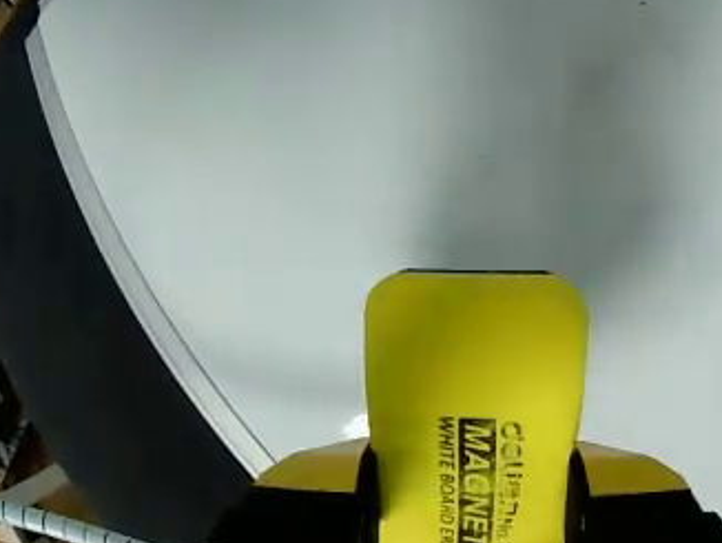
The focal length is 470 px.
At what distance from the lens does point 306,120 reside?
0.195m

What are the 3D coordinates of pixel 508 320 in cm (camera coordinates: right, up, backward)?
(2.9, -1.0, -9.0)

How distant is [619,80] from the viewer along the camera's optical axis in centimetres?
15.9

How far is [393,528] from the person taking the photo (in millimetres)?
96

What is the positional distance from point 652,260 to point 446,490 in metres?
0.131

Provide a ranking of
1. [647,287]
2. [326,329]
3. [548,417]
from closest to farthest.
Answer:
[548,417] < [647,287] < [326,329]

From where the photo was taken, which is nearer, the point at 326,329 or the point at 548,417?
the point at 548,417

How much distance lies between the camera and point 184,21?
21.1cm

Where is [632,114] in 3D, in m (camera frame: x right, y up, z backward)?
(0.108, 0.065, -0.158)

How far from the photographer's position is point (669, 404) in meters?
0.161

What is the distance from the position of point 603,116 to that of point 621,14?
1.99 inches

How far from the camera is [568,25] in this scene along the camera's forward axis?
163mm

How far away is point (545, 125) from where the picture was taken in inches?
6.63

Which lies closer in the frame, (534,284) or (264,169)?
(534,284)

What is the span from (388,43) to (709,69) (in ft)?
0.470

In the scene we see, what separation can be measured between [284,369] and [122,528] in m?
0.187

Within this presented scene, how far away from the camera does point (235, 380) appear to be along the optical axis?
0.212m

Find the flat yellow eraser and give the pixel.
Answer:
(477,415)
